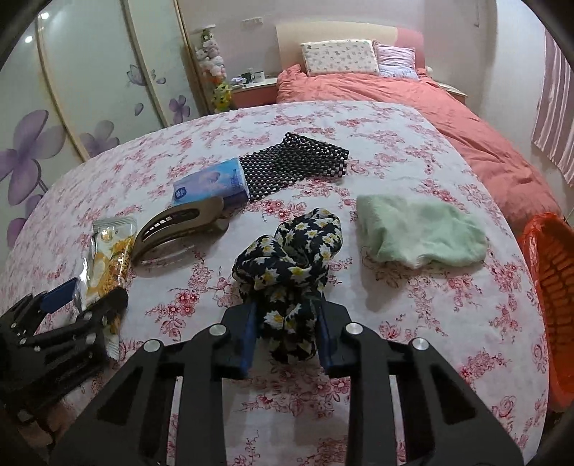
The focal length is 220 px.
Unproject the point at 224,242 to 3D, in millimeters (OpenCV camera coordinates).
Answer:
(-49, 7, 170)

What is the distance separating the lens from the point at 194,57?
1.499 meters

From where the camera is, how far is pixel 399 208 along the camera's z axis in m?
0.153

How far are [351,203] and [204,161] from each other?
188mm

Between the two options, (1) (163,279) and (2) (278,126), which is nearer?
(1) (163,279)

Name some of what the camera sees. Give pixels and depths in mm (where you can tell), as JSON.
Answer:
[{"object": "pale green cloth", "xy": [420, 233], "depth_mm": 151}, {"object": "orange basket", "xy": [549, 298]}, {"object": "beaded mat", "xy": [298, 161], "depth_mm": 218}, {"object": "snack wrapper", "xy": [108, 251], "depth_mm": 155}, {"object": "black daisy-print scrunchie", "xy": [291, 258], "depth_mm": 105}, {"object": "tissue pack", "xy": [212, 183], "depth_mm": 184}]

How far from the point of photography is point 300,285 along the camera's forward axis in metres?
0.098

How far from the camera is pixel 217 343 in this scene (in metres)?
0.068

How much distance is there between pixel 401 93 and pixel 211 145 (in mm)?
1507

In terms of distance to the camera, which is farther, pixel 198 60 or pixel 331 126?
pixel 198 60

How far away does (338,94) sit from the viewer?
1.128m

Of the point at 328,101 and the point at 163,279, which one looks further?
the point at 328,101

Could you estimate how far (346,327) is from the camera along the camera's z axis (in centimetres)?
7.5

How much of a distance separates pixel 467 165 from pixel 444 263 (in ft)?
0.569

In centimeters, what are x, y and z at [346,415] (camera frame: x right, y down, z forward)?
(3.2, 9.8, 8.6)

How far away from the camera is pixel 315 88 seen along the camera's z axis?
4.076 feet

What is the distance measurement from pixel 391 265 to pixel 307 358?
0.083 m

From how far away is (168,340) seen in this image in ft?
0.400
